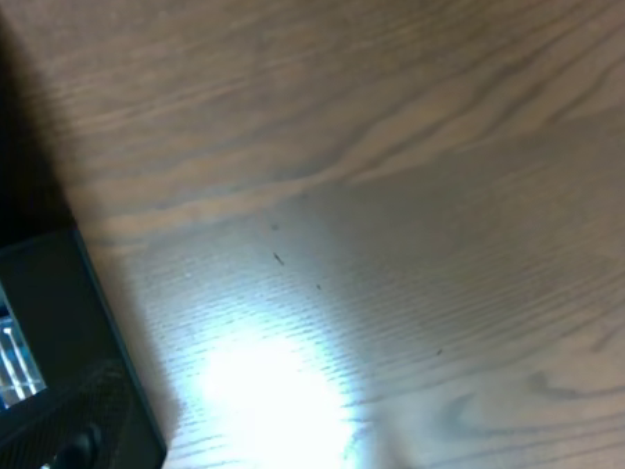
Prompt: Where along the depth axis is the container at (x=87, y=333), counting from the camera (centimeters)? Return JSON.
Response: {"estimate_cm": 29}

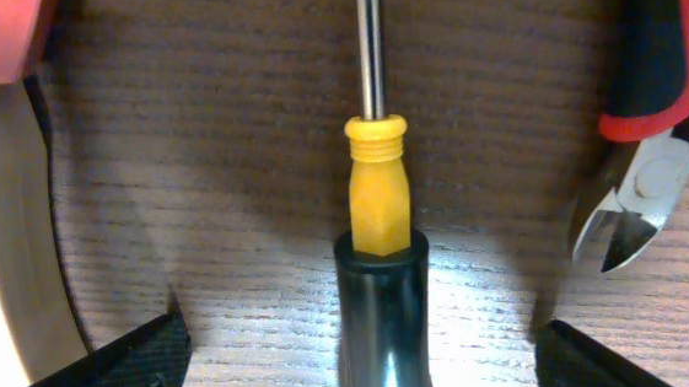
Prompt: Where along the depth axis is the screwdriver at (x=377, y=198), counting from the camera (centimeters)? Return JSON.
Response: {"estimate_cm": 7}

